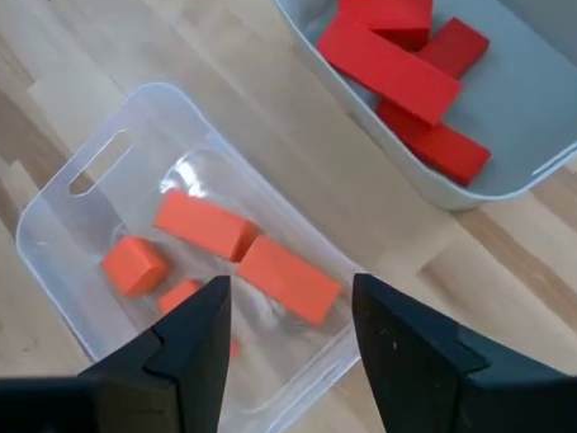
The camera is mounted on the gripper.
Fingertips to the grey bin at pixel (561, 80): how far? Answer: 271 mm
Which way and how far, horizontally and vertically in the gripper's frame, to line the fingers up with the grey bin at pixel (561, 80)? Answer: right: 189 mm, then up: 48 mm
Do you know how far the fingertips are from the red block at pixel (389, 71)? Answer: 199 mm
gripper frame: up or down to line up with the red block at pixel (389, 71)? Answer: up
